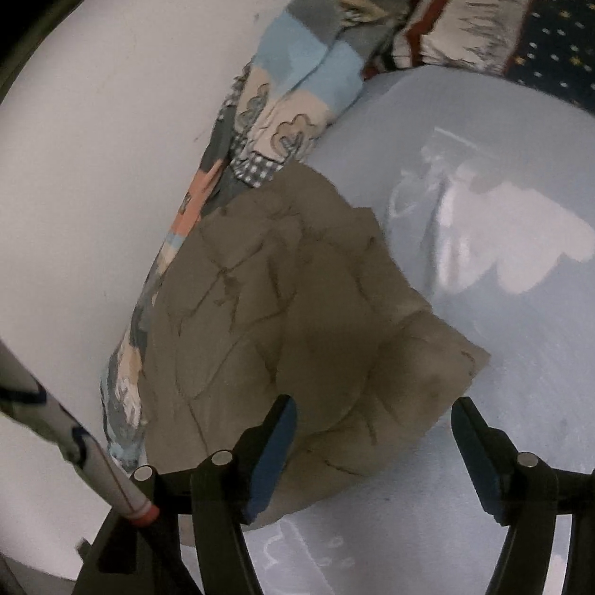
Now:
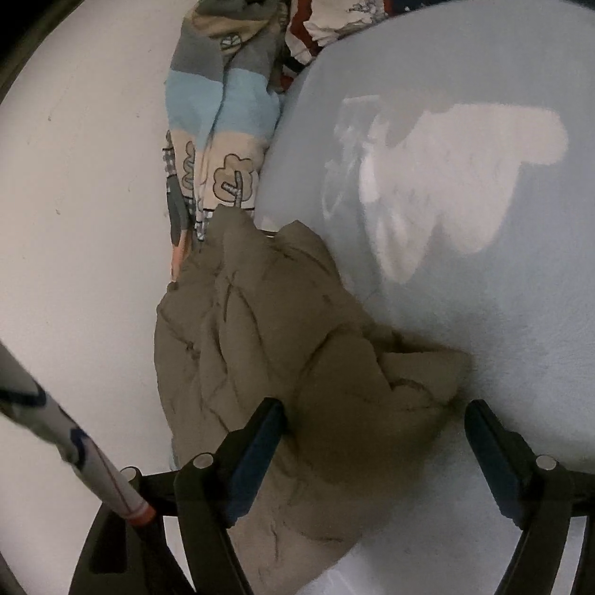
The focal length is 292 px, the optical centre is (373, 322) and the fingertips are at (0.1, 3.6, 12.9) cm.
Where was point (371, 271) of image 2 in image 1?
[426, 272]
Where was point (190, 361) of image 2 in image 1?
[221, 286]
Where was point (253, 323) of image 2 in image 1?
[352, 275]
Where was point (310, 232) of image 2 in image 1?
[375, 221]
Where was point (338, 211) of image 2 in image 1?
[407, 216]
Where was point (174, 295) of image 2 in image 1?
[221, 220]
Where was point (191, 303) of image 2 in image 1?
[238, 234]
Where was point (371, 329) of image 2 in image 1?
[424, 313]
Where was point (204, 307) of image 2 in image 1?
[254, 242]
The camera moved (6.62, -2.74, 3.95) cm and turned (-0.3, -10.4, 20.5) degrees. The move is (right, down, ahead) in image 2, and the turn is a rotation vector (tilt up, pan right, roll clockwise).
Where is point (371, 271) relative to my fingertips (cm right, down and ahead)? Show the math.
In image 1: (426, 272)
Lens distortion: small
Corrected for the turn = (426, 272) rotated by (0.3, 10.4, -20.5) degrees = (459, 242)
Shift in x = 459 - 371 = 88 px
Pixels from centre = 459 - 373 = 86 px
Depth = (focal length × move right - pixels from centre × move ahead) / shift = (292 × 6.62 - 86 × 3.95) / 88 = (1933.04 - 339.7) / 88 = 1593.34 / 88 = 18.1 cm
Right of the camera = (x - centre x) × depth / focal length = (371 - 373) × 18.1 / 292 = -0.1 cm
Down from the camera = (y - centre y) × depth / focal length = (271 - 322) × 18.1 / 292 = -3.2 cm
From the fingertips = (right, down, depth) - fingertips = (-0.1, -3.2, 18.1) - (0.1, 3.6, 12.9) = (-0.2, -6.8, 5.2) cm
Would closing now pinch that exact spot? no
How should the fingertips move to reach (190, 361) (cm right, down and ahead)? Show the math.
In image 1: (221, 286)
Lens distortion: too large to triangulate
Estimated depth ≈ 22.8 cm
Right of the camera ≈ -16.8 cm
Down from the camera ≈ 3.6 cm
From the fingertips = (right, down, depth) - fingertips = (-16.8, 3.6, 22.8) - (0.1, 3.6, 12.9) = (-16.9, 0.0, 9.9) cm
Would closing now pinch that exact spot? no
